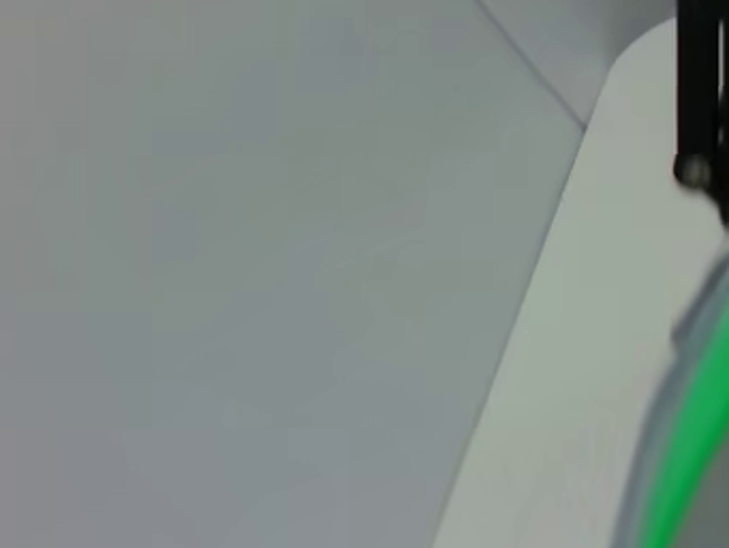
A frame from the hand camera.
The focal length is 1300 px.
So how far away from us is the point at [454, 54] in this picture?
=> 61.4 centimeters
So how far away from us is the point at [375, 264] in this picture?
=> 54.4 centimeters
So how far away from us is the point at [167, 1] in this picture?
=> 49.5 centimeters
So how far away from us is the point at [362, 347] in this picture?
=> 52.7 centimeters
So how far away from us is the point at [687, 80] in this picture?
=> 14.7 centimeters
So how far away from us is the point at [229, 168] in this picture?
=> 49.8 centimeters
